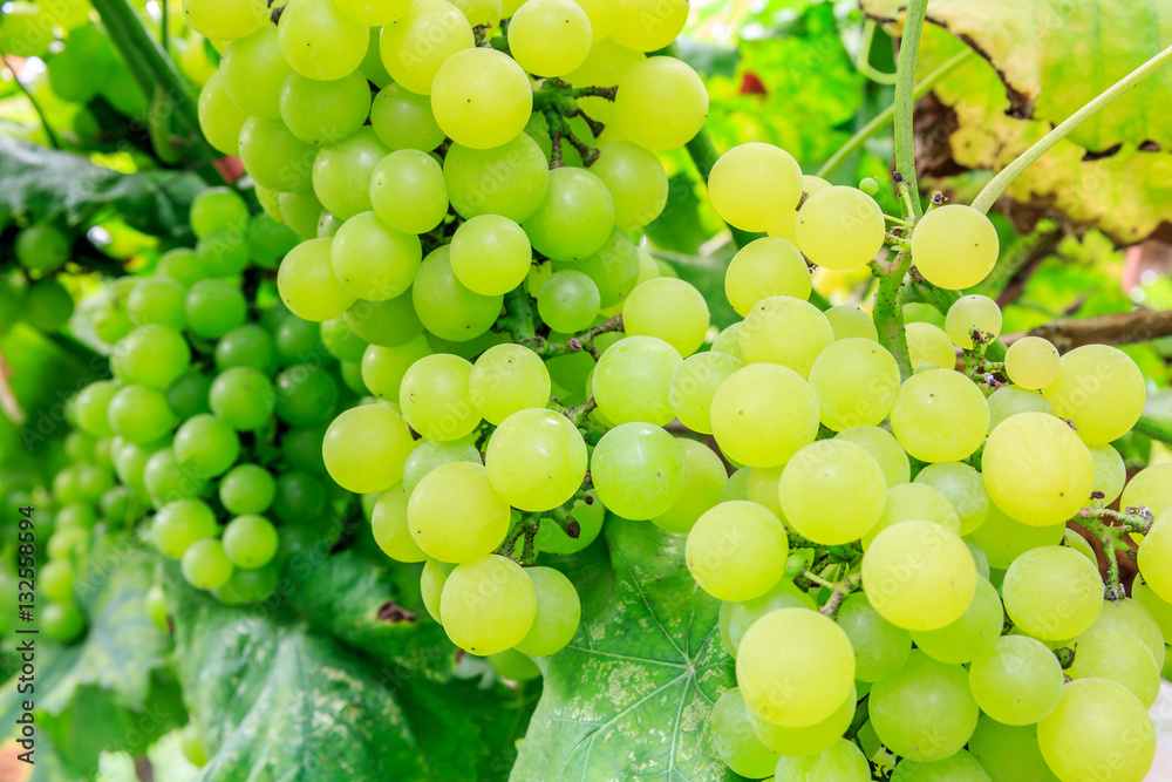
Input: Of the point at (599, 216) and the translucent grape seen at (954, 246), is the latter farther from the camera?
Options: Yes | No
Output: No
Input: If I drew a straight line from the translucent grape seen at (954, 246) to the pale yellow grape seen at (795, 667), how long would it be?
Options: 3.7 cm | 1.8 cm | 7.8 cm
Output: 7.8 cm
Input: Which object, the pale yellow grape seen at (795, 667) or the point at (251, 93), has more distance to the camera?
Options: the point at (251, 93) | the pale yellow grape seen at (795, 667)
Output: the point at (251, 93)
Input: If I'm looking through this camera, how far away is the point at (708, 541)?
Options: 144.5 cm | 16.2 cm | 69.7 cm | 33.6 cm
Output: 16.2 cm
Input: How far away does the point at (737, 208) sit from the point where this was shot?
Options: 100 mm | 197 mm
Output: 197 mm
